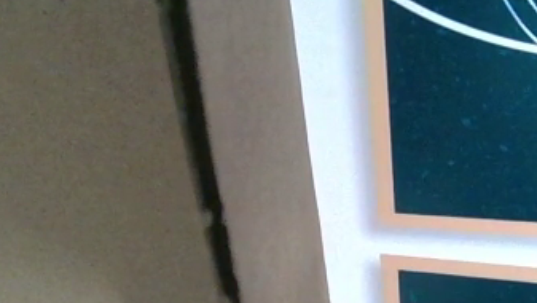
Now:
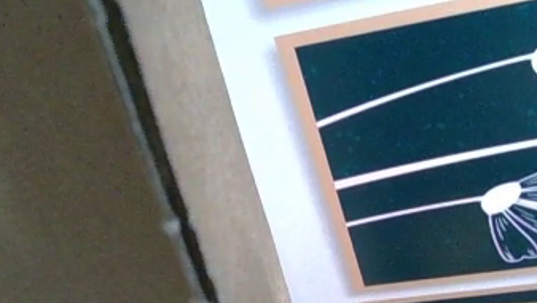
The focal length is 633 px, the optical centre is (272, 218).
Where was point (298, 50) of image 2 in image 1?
[402, 273]
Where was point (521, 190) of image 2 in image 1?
out of view
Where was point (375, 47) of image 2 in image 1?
[483, 293]
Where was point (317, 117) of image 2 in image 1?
out of view
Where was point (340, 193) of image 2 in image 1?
out of view
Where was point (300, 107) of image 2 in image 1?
out of view
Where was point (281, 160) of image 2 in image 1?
out of view
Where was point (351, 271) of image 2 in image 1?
out of view
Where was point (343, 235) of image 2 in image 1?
out of view
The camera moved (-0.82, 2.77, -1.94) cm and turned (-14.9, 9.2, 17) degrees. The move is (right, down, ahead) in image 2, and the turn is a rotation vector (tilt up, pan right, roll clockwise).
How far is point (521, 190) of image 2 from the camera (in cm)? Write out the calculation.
Same point in image 1: out of view, so can't triangulate
Depth: about 52.8 cm
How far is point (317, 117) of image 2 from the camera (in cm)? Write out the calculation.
Same point in image 1: out of view, so can't triangulate
Depth: about 47.0 cm
